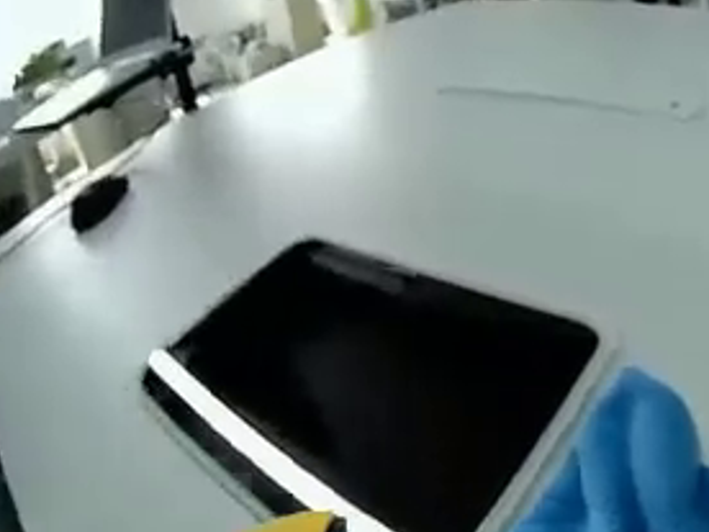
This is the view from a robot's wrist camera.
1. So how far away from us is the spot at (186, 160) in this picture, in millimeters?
649 millimeters
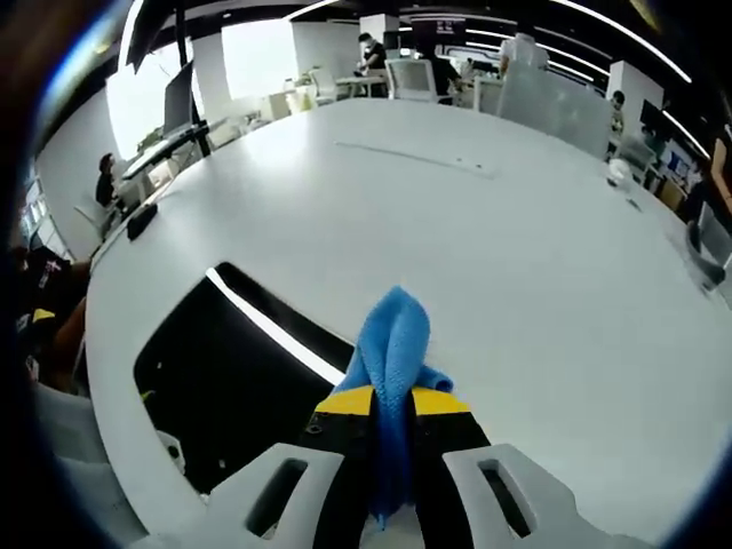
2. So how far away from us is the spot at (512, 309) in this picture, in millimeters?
164 millimeters
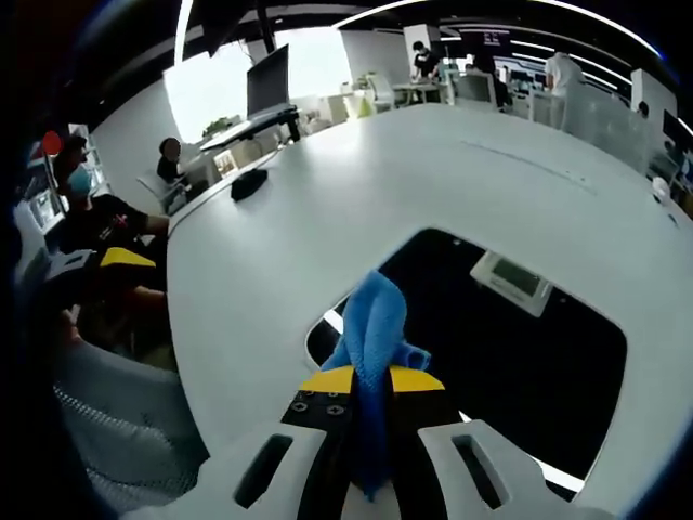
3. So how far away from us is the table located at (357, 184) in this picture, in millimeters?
306 millimeters
